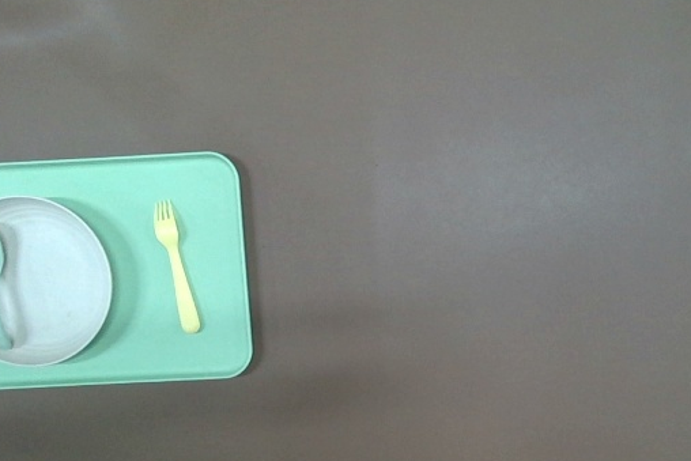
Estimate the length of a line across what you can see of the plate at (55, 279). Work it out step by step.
True size ≈ 19.6 cm
Opposite edges: (46, 199), (46, 365)
Size in the image = 365 − 199 = 166 px
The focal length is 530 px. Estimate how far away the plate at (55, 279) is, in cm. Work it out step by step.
Distance from the camera = focal length × true size / size in the image = 530 × 19.6 / 166 = 62.6 cm
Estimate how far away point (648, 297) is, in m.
0.62
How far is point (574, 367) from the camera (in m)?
0.63
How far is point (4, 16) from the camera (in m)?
0.60
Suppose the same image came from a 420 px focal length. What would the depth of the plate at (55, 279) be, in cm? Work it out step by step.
Distance from the camera = focal length × true size / size in the image = 420 × 19.6 / 166 = 49.6 cm
